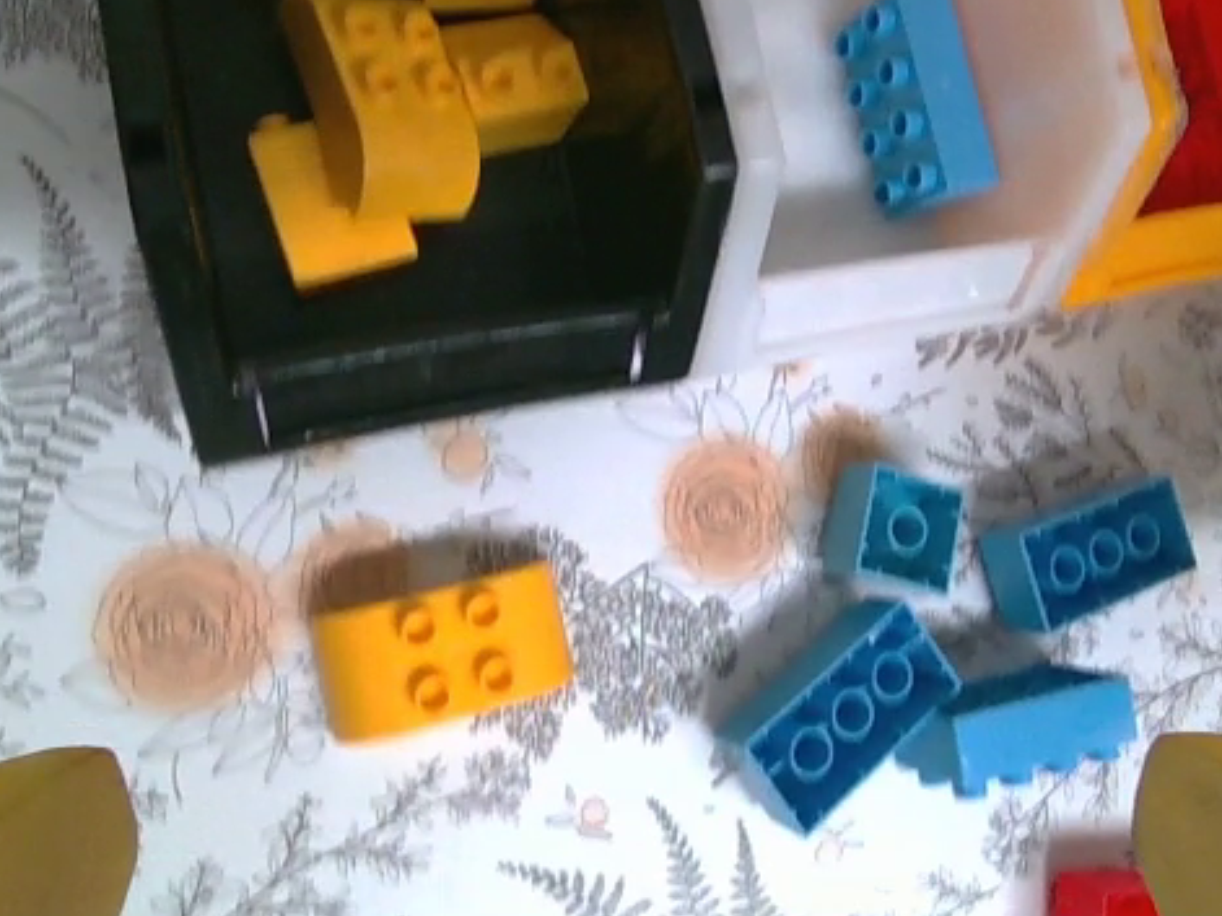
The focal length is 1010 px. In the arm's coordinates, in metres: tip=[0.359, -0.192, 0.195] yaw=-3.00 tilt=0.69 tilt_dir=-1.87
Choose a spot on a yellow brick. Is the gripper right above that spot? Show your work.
Yellow brick: pixel (515, 63)
Going straight down, the gripper lands at: (407, 665)
Offset right in the picture ≈ 0.021 m
Offset up in the picture ≈ 0.148 m
Picture right, in the arm's axes = (cos(yaw), sin(yaw)) = (cos(-3.00), sin(-3.00)) = (-0.990, -0.141)
Picture up, in the arm's axes = (-sin(yaw), cos(yaw)) = (0.141, -0.990)
Move = offset right · picture right + offset up · picture up = 0.021 · (-0.990, -0.141) + 0.148 · (0.141, -0.990) = (0.000, -0.149) m
Target = tip + move = (0.359, -0.192) + (0.000, -0.149) = (0.359, -0.341) m
Distance to move = √(0.000² + (-0.149)²) = 0.149 m
Lined up (within 0.02 m)? 0.149 ≥ 0.02, so no
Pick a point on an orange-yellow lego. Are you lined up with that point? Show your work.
Orange-yellow lego: pixel (476, 647)
Going straight down, the gripper lands at: (407, 665)
Offset right in the picture ≈ 0.017 m
Offset up in the picture ≈ 0.004 m
Picture right, in the arm's axes = (cos(yaw), sin(yaw)) = (cos(-3.00), sin(-3.00)) = (-0.990, -0.141)
Picture up, in the arm's axes = (-sin(yaw), cos(yaw)) = (0.141, -0.990)
Move = offset right · picture right + offset up · picture up = 0.017 · (-0.990, -0.141) + 0.004 · (0.141, -0.990) = (-0.016, -0.006) m
Target = tip + move = (0.359, -0.192) + (-0.016, -0.006) = (0.343, -0.198) m
Distance to move = √((-0.016)² + (-0.006)²) = 0.017 m
Lined up (within 0.02 m)? 0.017 < 0.02, so yes
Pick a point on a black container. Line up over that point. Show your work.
Black container: pixel (556, 273)
Going straight down, the gripper lands at: (407, 665)
Offset right in the picture ≈ 0.040 m
Offset up in the picture ≈ 0.104 m
Picture right, in the arm's axes = (cos(yaw), sin(yaw)) = (cos(-3.00), sin(-3.00)) = (-0.990, -0.141)
Picture up, in the arm's axes = (-sin(yaw), cos(yaw)) = (0.141, -0.990)
Move = offset right · picture right + offset up · picture up = 0.040 · (-0.990, -0.141) + 0.104 · (0.141, -0.990) = (-0.025, -0.109) m
Target = tip + move = (0.359, -0.192) + (-0.025, -0.109) = (0.334, -0.301) m
Distance to move = √((-0.025)² + (-0.109)²) = 0.112 m
Lined up before moving (within 0.02 m)? 0.112 ≥ 0.02, so no
